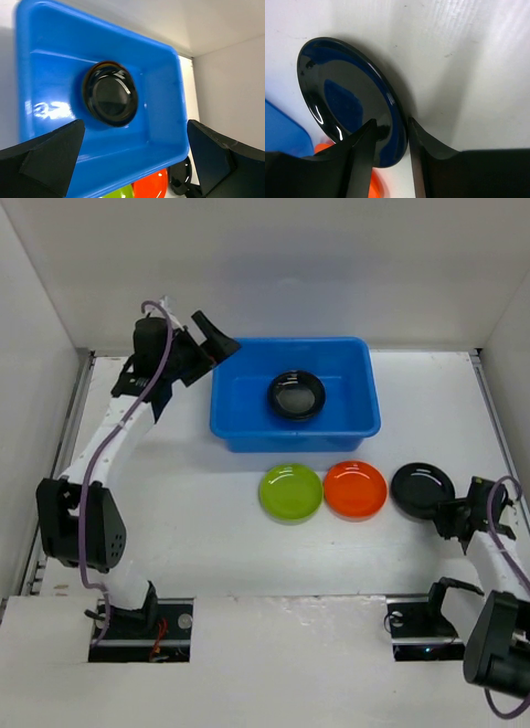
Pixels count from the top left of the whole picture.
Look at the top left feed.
Tell the distance of the fingers tips to the black plate at (110, 93). Tell me briefly. Answer: Approximately 28.0cm.
my fingertips and the bin at (49, 70), less than 50cm apart? (yes/no) Answer: yes
